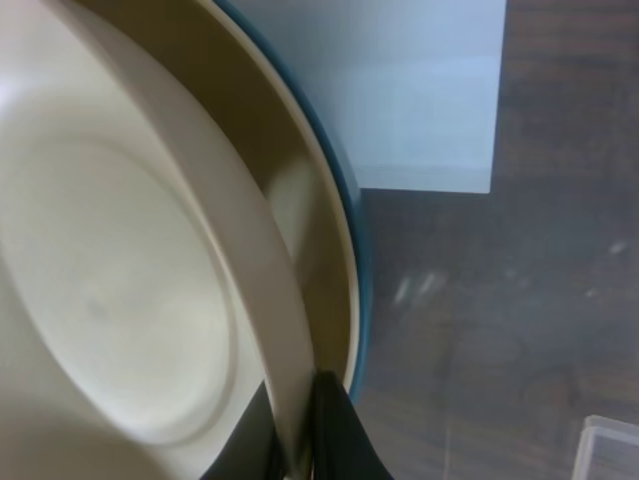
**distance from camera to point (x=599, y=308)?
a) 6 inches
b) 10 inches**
a)

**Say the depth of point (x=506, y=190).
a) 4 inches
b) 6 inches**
b)

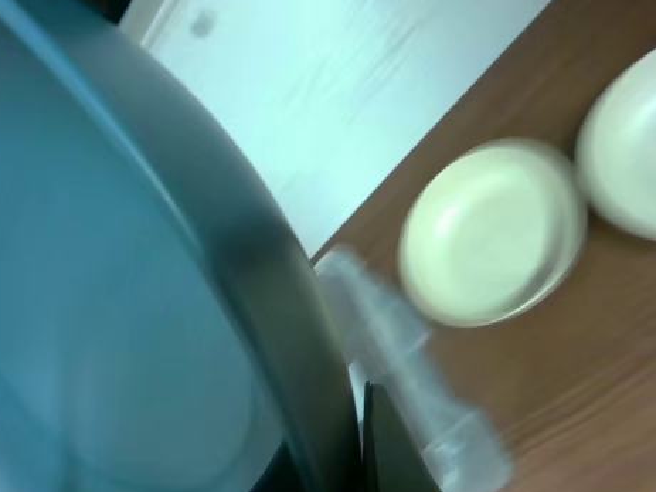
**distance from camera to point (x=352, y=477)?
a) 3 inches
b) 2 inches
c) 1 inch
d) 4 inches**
a)

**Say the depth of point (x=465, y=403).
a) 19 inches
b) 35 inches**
a)

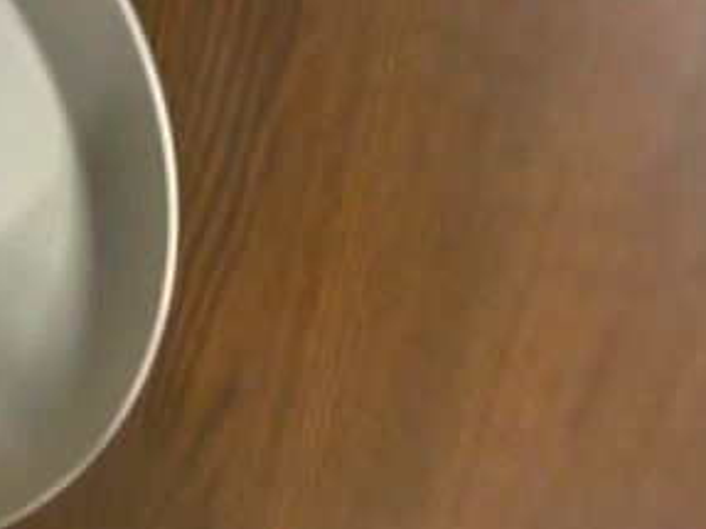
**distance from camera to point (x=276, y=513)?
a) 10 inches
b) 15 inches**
a)

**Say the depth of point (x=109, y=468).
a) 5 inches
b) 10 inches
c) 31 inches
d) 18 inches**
b)

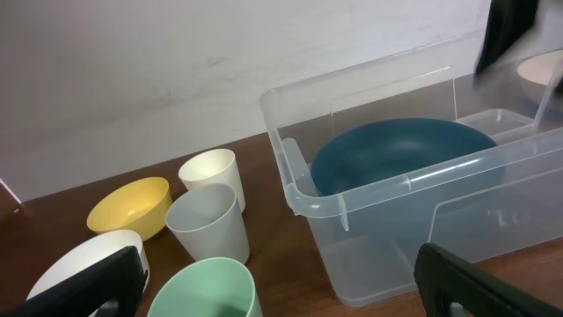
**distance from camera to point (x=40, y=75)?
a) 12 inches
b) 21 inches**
b)

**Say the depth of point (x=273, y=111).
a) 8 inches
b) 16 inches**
b)

